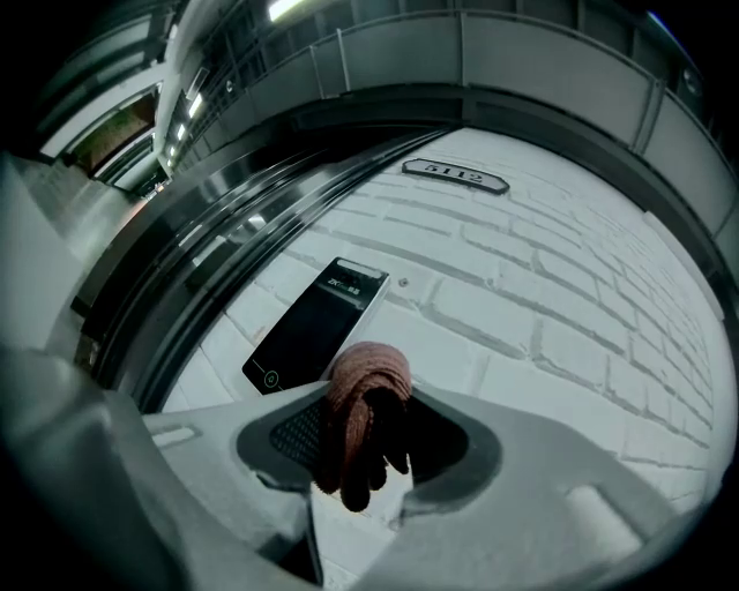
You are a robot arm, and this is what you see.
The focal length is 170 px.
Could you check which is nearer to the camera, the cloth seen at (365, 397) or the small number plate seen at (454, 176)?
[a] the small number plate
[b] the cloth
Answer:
b
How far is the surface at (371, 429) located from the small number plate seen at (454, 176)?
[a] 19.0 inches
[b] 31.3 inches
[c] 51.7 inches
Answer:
a
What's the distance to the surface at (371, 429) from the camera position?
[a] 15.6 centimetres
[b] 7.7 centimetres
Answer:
b
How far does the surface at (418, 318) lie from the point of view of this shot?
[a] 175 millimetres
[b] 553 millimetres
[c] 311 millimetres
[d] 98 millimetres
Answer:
a
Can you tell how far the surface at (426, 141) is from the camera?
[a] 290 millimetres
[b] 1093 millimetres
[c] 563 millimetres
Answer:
c
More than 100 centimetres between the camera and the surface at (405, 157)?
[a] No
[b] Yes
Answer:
a
